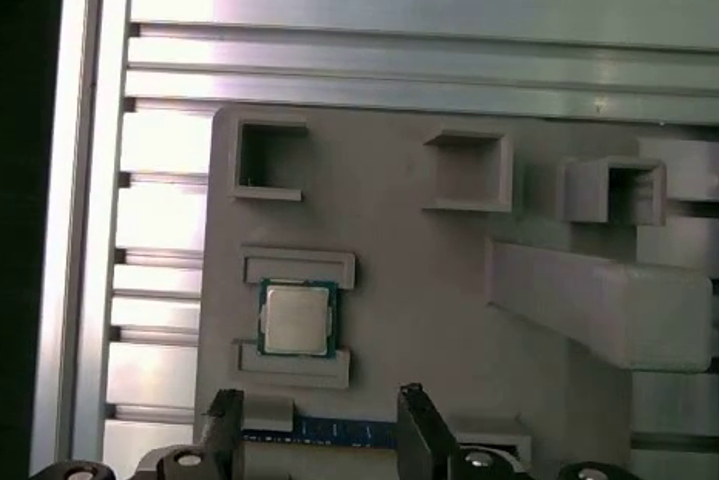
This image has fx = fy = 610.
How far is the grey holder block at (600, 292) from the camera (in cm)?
17.7
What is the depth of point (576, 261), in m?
0.20
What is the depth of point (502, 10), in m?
0.32
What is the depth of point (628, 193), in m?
0.29
